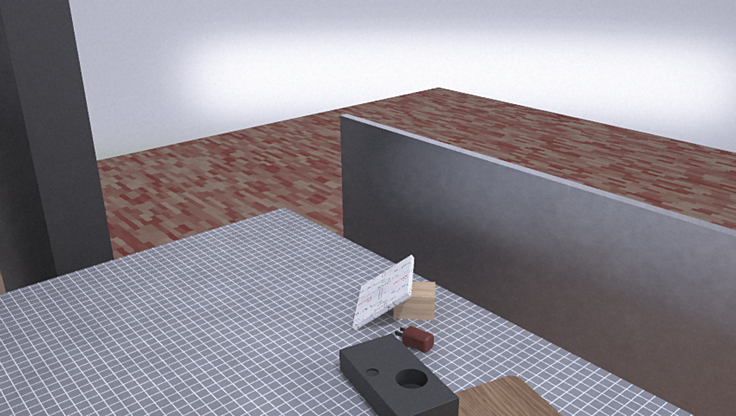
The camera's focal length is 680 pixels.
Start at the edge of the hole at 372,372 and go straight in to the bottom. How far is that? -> 3 mm
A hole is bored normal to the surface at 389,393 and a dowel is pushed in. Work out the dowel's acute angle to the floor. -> 90 deg
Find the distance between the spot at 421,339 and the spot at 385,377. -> 117 mm
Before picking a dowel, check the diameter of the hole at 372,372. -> 17 mm
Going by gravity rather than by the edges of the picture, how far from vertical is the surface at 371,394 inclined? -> 1 deg
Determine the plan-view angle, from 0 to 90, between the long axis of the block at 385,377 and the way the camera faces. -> 28 deg
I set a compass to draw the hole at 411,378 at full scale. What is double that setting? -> 41 mm
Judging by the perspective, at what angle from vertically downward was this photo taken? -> 67 deg
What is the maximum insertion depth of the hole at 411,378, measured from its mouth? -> 24 mm
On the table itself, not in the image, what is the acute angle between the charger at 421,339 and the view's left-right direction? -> 39 deg
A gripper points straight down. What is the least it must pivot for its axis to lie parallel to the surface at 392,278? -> 53 deg
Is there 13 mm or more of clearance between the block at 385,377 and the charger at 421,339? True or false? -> True
